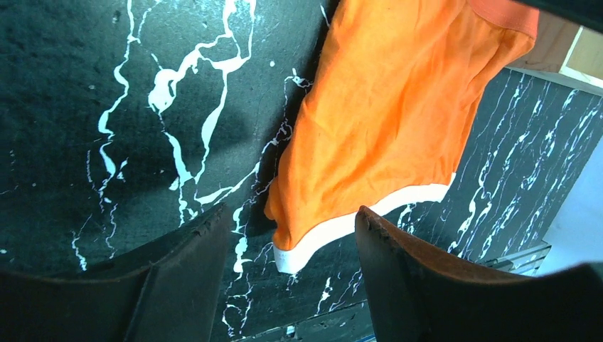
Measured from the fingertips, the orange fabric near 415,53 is 0.129 m away.
